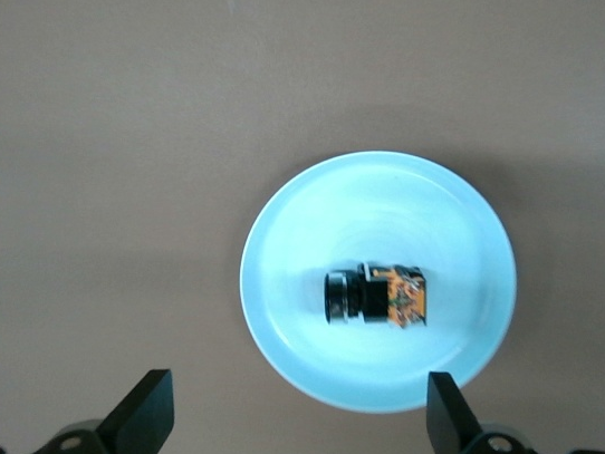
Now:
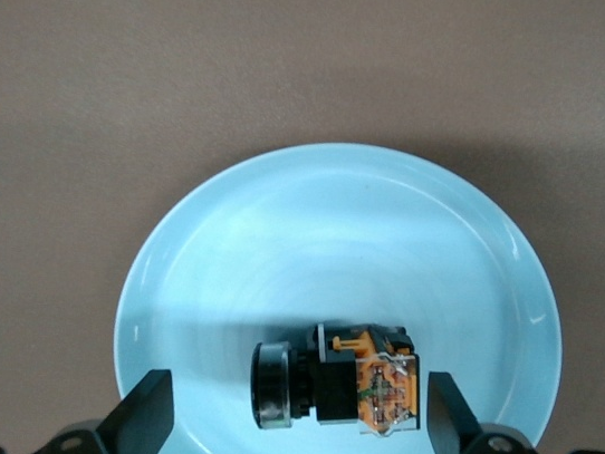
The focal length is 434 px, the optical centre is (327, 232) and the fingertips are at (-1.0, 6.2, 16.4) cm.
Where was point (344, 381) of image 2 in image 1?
[380, 293]
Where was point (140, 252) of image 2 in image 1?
[258, 218]
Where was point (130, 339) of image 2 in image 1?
[248, 273]
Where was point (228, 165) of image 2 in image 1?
[311, 164]
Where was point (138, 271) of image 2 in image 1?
[256, 230]
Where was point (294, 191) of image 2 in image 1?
[351, 180]
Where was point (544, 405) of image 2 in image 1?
[504, 313]
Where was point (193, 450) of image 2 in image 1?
[284, 348]
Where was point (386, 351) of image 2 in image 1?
[406, 276]
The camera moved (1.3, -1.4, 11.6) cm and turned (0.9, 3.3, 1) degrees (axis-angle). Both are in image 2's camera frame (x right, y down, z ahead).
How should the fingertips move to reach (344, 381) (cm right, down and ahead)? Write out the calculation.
In image 1: (380, 293)
Lens distortion: small
With the camera's turn undone = (380, 293) rotated by (-0.9, -3.3, -1) degrees = (356, 299)
Disparity in y = 299 - 381 = -82 px
Pixels from centre = 299 - 232 = 67 px
Depth = (focal length · move down - pixels from centre · move ahead) / disparity = (434 · (-1.4) - 67 · 11.6) / (-82) = (-607.6 - 777.2) / (-82) = -1384.8 / (-82) = 16.9 cm
Right of the camera = (x - centre x) · depth / focal length = (344 - 327) · 16.9 / 434 = 0.7 cm
Down from the camera = (y - centre y) · depth / focal length = (381 - 232) · 16.9 / 434 = 5.8 cm
From the fingertips = (right, down, depth) - fingertips = (0.7, 5.8, 16.9) - (-1.0, 6.2, 16.4) = (1.7, -0.4, 0.5) cm
Between the fingers? yes
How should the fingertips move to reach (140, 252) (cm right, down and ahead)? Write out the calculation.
In image 1: (258, 218)
Lens distortion: small
With the camera's turn undone = (258, 218) rotated by (-0.9, -3.3, -1) degrees = (232, 226)
Disparity in x = 232 - 140 = 92 px
Pixels from centre = 232 - 327 = -95 px
Depth = (focal length · move right - pixels from centre · move ahead) / disparity = (434 · 1.3 - (-95) · 11.6) / 92 = (564.2 - (-1102)) / 92 = 1666.2 / 92 = 18.1 cm
Right of the camera = (x - centre x) · depth / focal length = (140 - 327) · 18.1 / 434 = -7.8 cm
Down from the camera = (y - centre y) · depth / focal length = (252 - 232) · 18.1 / 434 = 0.8 cm
From the fingertips = (right, down, depth) - fingertips = (-7.8, 0.8, 18.1) - (-1.0, 6.2, 16.4) = (-6.8, -5.4, 1.7) cm
Between the fingers? no
